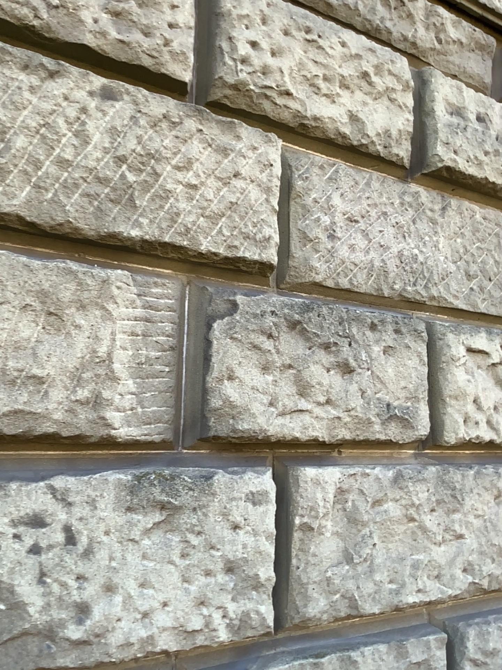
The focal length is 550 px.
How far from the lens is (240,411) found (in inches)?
59.0

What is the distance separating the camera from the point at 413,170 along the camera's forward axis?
2123mm

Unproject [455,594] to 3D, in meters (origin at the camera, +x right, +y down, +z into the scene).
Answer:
(0.67, 0.87, 1.81)

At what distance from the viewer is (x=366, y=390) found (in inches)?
68.2

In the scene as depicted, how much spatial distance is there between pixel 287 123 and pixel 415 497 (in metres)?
1.27

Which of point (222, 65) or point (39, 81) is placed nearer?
point (39, 81)

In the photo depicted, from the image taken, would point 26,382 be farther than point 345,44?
No

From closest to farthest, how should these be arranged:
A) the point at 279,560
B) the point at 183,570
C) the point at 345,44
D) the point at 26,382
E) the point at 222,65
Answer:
1. the point at 26,382
2. the point at 183,570
3. the point at 279,560
4. the point at 222,65
5. the point at 345,44

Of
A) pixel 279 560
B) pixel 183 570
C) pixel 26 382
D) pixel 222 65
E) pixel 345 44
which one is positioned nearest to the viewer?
pixel 26 382

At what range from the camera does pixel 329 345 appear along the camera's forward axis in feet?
5.54

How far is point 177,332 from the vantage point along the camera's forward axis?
1565 mm

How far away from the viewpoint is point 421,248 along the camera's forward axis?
2035 mm

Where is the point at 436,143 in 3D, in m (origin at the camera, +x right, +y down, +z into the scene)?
(0.72, -0.71, 2.14)

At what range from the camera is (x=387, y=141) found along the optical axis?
201 cm

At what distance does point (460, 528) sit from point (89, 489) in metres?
1.24

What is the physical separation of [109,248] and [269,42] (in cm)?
87

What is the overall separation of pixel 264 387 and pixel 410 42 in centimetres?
158

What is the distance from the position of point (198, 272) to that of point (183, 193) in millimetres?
232

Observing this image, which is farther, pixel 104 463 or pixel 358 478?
pixel 358 478

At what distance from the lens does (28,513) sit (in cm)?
120

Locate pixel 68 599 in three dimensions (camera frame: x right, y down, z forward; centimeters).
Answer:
(-40, 60, 122)

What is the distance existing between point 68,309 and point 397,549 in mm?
1206

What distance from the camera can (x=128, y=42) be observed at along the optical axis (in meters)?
1.50
